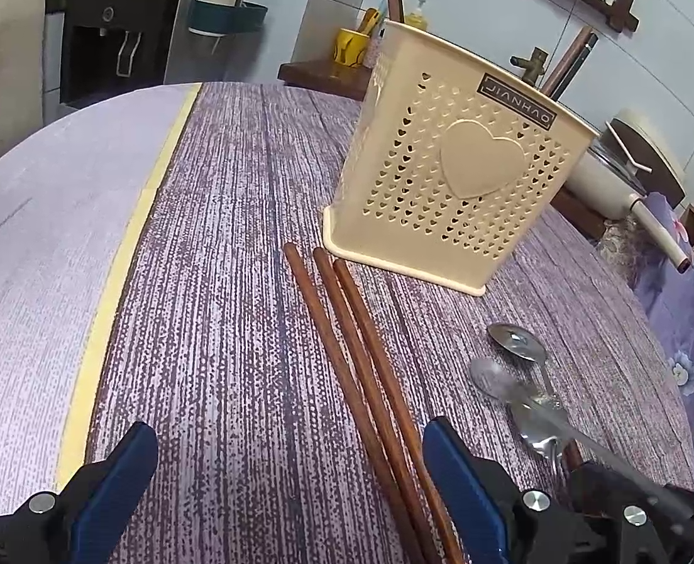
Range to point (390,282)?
26.0 centimetres
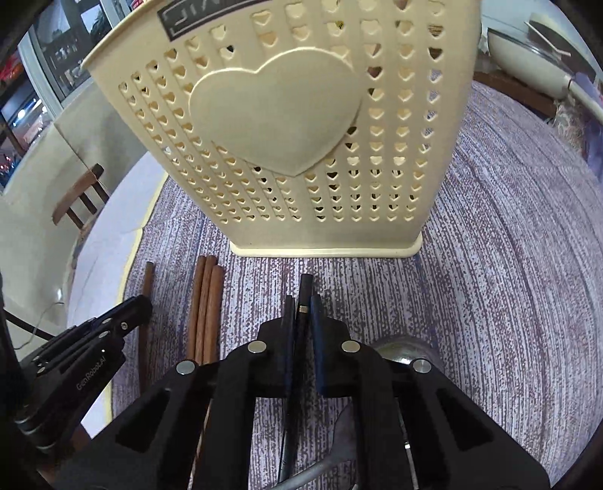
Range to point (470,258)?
12.2 centimetres
